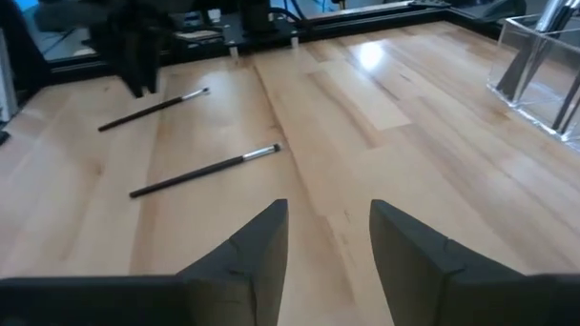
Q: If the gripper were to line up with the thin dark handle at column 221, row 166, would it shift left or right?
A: left
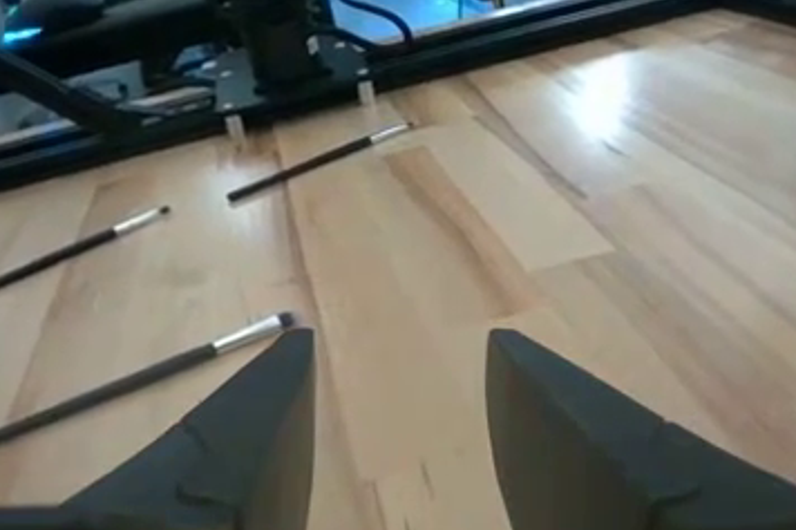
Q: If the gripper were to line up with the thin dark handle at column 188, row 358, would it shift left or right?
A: left
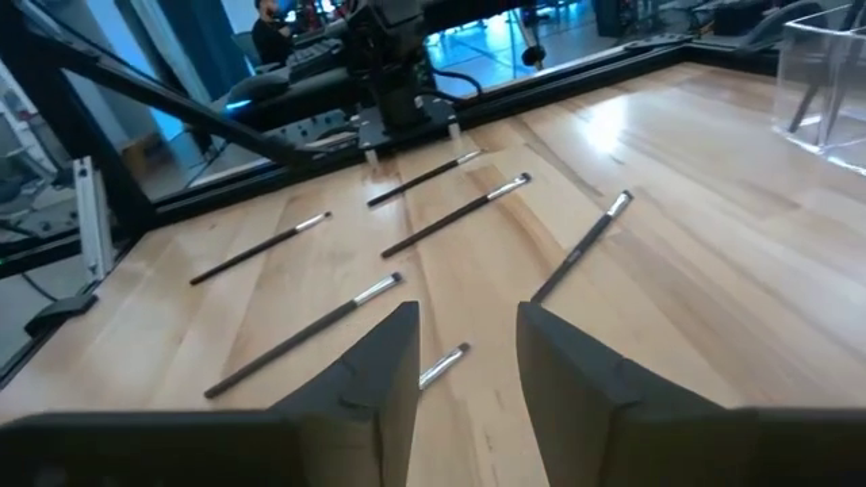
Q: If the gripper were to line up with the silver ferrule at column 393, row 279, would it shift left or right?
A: left
